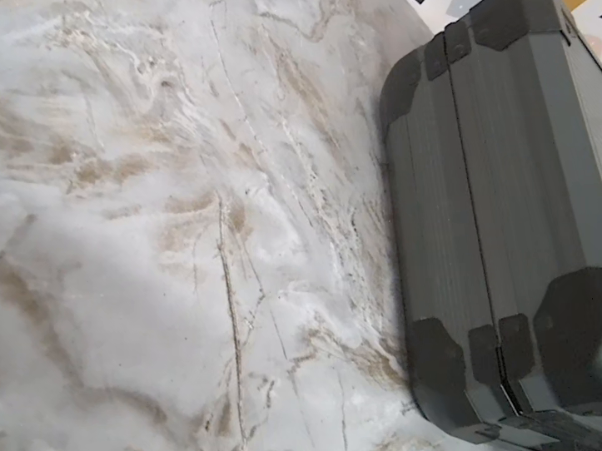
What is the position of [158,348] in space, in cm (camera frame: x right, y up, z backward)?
(-4.8, -3.9, -17.9)

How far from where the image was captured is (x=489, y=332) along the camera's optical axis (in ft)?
0.835

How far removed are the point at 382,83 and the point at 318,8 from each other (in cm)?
5.8

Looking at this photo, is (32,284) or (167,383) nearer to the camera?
(32,284)

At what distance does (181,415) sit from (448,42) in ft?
0.819

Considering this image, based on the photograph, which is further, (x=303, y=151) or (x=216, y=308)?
(x=303, y=151)

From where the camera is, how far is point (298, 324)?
9.31 inches

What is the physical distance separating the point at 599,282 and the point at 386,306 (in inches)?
3.77

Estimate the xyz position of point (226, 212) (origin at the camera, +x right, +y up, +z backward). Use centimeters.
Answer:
(-3.2, 0.4, -22.8)

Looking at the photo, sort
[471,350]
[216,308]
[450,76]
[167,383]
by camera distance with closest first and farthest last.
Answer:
1. [167,383]
2. [216,308]
3. [471,350]
4. [450,76]

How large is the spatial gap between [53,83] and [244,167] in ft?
0.285

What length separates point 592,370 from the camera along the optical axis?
0.223m

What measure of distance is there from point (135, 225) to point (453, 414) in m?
0.167

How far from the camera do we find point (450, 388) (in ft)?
0.854

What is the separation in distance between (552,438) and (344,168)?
162 mm

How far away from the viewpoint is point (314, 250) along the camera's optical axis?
10.38 inches

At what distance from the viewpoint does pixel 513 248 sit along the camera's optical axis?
0.260m

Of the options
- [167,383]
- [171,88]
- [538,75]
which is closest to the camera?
[167,383]

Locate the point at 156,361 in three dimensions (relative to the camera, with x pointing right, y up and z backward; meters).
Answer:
(-0.048, -0.042, -0.176)

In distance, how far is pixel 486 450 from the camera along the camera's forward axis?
0.318 m

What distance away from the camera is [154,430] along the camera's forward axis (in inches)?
6.55

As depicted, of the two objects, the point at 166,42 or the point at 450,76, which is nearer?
the point at 166,42

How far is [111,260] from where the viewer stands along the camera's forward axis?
0.178 m
